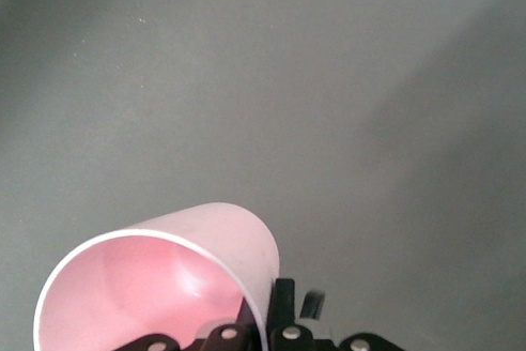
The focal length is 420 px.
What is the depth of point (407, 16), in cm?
47.8
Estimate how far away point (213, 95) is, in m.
0.53
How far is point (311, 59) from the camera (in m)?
0.51
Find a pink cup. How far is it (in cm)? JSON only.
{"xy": [175, 273], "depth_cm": 18.1}
